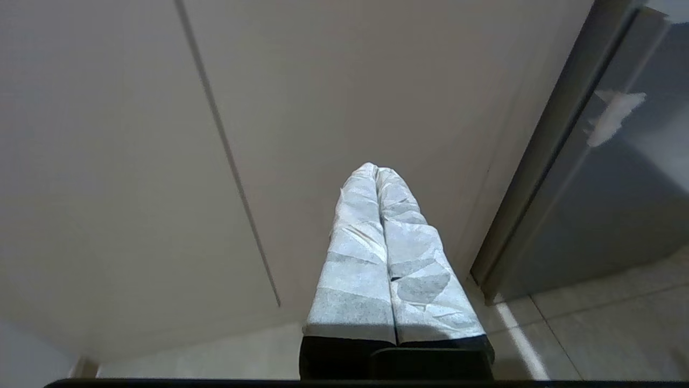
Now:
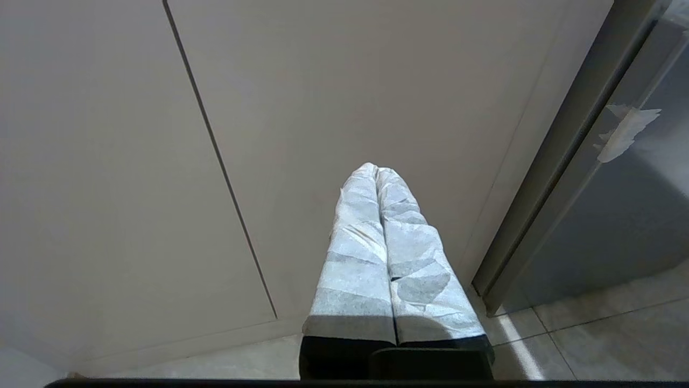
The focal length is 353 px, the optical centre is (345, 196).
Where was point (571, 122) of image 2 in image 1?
[562, 109]
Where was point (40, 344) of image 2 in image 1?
[53, 329]
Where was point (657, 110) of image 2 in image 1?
[642, 94]
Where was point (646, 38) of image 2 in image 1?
[630, 26]
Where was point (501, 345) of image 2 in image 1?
[499, 332]
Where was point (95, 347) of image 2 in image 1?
[104, 333]
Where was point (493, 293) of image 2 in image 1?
[491, 281]
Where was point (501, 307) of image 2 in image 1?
[499, 295]
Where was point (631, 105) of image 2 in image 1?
[617, 90]
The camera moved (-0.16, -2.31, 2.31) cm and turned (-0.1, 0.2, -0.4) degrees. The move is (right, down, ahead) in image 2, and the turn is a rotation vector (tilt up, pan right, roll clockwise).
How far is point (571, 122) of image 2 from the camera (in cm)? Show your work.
Match in image 1: (562, 109)
Lens distortion: small
With the camera's turn undone = (562, 109) rotated by (0.1, -0.2, 0.4) degrees = (561, 110)
Disparity in y = 110 - 122 = -12 px
Pixels from centre = 110 - 196 = -86 px
Depth = (focal length * move down - pixels from centre * move ahead) / disparity = (353 * (-2.31) - (-86) * 2.31) / (-12) = (-815.43 - (-198.66)) / (-12) = -616.77 / (-12) = 51.4 cm
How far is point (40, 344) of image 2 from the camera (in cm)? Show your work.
Match in image 1: (53, 329)
Lens distortion: small
With the camera's turn undone = (53, 329) rotated by (0.1, -0.2, 0.4) degrees = (50, 327)
Disparity in y = 327 - 344 = -17 px
Pixels from centre = 327 - 196 = 131 px
Depth = (focal length * move down - pixels from centre * move ahead) / disparity = (353 * (-2.31) - 131 * 2.31) / (-17) = (-815.43 - 302.61) / (-17) = -1118.04 / (-17) = 65.8 cm
